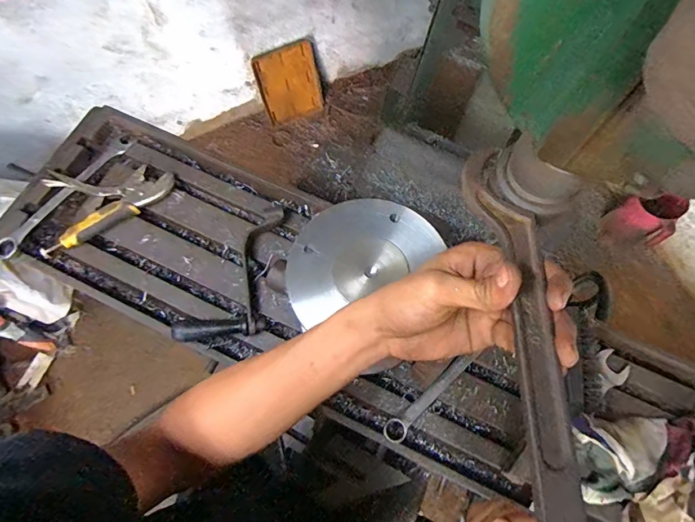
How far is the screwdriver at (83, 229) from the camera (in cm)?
58.5
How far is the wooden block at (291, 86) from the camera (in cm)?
170.0
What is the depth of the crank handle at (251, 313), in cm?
58.2
